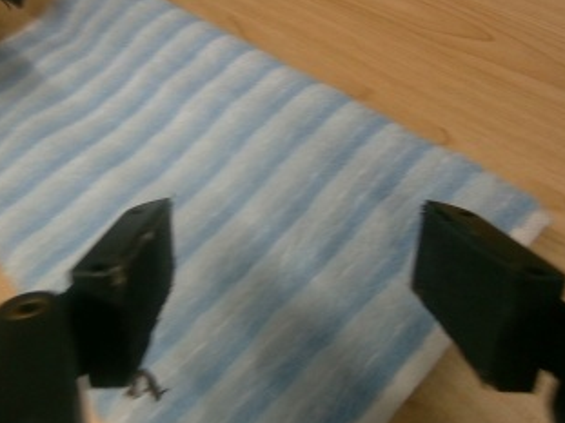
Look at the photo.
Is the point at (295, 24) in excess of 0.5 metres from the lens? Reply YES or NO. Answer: NO.
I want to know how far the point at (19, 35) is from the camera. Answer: Around 0.241 metres.
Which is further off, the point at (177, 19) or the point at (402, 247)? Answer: The point at (177, 19).
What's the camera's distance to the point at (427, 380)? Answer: Around 0.133 metres.
